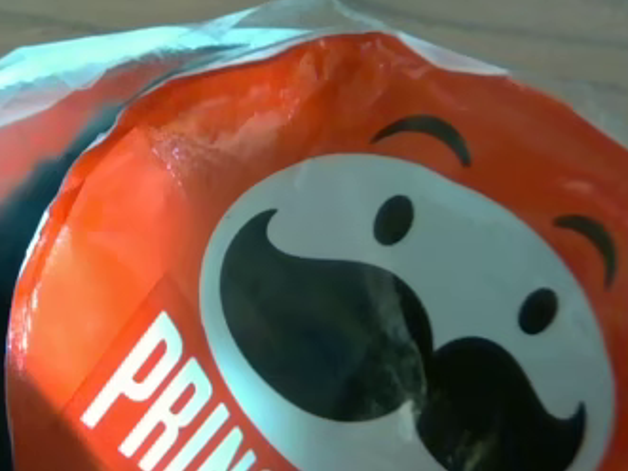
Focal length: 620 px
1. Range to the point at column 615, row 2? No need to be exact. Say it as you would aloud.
Twenty-three centimetres.
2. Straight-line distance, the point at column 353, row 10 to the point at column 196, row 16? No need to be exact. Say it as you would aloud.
Five centimetres.
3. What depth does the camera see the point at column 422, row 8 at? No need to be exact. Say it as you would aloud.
Twenty-two centimetres.
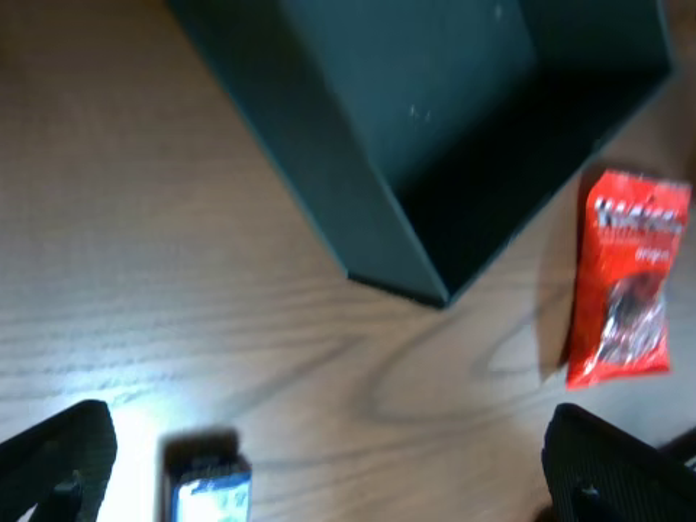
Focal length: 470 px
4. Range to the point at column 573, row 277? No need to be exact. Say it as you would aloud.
Thirty-seven centimetres.
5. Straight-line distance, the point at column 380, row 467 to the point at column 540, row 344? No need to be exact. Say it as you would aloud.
Sixteen centimetres.
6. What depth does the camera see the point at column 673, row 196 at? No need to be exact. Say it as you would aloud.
Thirty-eight centimetres.
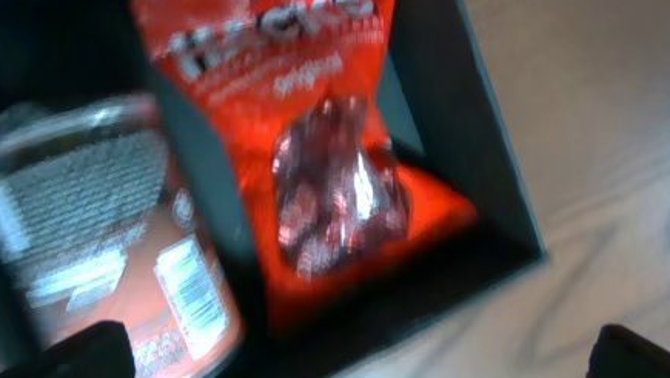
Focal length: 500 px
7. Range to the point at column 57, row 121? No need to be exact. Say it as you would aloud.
Sixteen centimetres.
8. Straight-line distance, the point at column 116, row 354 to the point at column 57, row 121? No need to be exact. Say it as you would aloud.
Ten centimetres.
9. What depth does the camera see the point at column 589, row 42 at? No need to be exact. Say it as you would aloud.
Thirty-one centimetres.
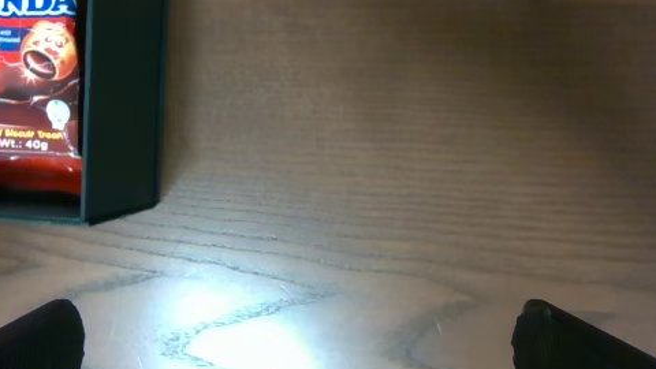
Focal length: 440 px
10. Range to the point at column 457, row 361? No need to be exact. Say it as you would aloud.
Twenty-seven centimetres.
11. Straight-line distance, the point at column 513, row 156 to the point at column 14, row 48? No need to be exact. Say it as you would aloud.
Twenty-six centimetres.
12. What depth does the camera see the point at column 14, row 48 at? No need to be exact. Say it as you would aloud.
Eighteen centimetres.
